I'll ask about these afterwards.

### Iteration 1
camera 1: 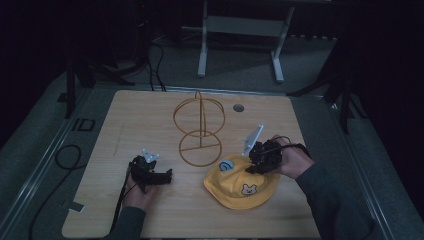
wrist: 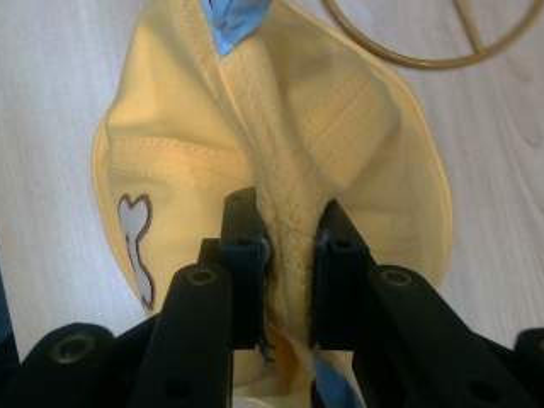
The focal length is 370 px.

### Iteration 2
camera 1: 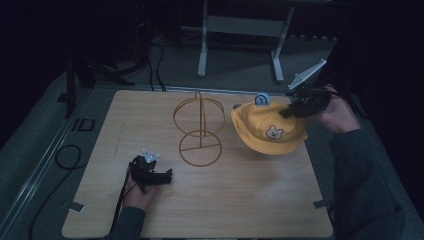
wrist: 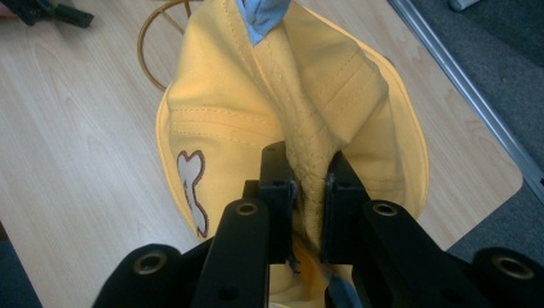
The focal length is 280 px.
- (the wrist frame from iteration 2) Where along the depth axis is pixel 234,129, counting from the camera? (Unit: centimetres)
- Approximately 12 cm.
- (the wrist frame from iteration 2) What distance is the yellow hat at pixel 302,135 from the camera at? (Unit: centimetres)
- Approximately 9 cm.
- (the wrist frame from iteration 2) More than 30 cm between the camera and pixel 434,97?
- Yes.
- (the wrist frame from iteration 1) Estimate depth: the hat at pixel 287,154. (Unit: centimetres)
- Approximately 9 cm.
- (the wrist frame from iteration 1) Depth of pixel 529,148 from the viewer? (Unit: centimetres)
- Approximately 25 cm.
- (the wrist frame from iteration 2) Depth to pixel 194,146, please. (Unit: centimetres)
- Approximately 13 cm.
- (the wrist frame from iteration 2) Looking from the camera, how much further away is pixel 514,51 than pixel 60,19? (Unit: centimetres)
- Approximately 85 cm.
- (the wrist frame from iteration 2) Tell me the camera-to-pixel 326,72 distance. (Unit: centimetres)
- Approximately 13 cm.
